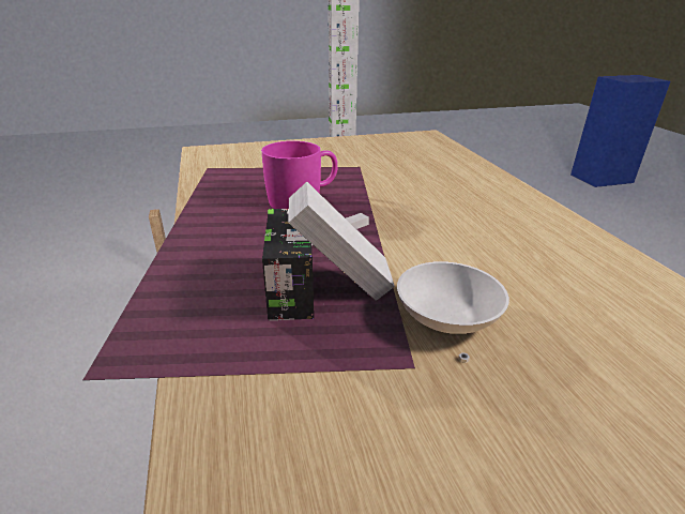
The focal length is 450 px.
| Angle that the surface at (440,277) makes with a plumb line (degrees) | 37 degrees |
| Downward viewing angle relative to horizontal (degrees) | 31 degrees |
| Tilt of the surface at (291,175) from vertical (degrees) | 1 degree |
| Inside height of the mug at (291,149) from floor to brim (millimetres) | 91 mm |
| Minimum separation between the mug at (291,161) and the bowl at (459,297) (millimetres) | 279 mm |
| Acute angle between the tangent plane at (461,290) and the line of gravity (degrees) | 51 degrees |
